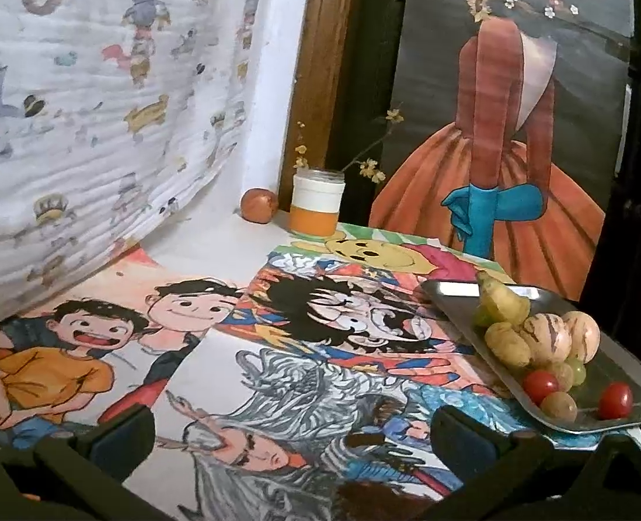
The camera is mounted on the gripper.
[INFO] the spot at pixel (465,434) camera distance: 10.7 cm.
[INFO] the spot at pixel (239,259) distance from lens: 52.0 cm.
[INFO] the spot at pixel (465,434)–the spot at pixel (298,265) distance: 44.0 cm.
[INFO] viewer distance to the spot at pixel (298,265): 54.0 cm.
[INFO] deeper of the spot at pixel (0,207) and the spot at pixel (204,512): The spot at pixel (0,207).
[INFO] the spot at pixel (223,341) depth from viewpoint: 30.0 cm.
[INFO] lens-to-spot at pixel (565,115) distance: 88.7 cm.
